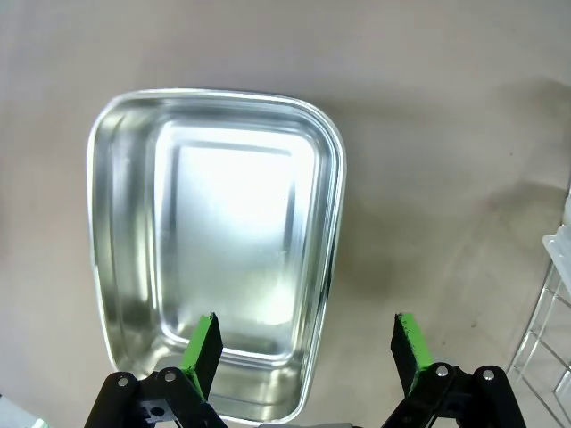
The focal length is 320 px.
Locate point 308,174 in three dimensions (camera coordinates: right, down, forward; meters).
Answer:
(0.013, -0.028, 0.186)

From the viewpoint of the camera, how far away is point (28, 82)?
19.3 centimetres

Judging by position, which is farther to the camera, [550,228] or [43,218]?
[43,218]

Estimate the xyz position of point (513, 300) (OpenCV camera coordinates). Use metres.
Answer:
(0.167, 0.057, 0.192)

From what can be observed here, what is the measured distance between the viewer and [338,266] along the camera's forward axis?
20.0 centimetres

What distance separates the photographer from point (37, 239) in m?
0.228

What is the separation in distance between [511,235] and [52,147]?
1.129 feet

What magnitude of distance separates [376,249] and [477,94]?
0.118 m

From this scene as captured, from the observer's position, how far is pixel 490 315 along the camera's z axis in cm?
19.7

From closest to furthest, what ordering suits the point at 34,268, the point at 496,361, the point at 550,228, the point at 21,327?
the point at 550,228, the point at 496,361, the point at 34,268, the point at 21,327

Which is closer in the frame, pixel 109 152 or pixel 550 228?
pixel 109 152

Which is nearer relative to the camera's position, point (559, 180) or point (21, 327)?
point (559, 180)

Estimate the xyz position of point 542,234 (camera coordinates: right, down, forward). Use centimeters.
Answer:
(18.1, 0.8, 17.8)

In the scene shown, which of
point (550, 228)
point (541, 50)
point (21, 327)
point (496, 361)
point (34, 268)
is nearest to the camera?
point (541, 50)

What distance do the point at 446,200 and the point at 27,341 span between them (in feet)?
1.418

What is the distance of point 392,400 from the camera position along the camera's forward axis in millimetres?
224

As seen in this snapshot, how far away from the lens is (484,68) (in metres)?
0.159

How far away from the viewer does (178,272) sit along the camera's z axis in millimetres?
214

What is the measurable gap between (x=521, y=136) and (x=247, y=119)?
175 millimetres

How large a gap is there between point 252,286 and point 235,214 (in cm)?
4.9

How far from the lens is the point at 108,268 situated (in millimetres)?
167

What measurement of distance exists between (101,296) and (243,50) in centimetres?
16.8

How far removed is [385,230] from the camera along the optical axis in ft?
0.629
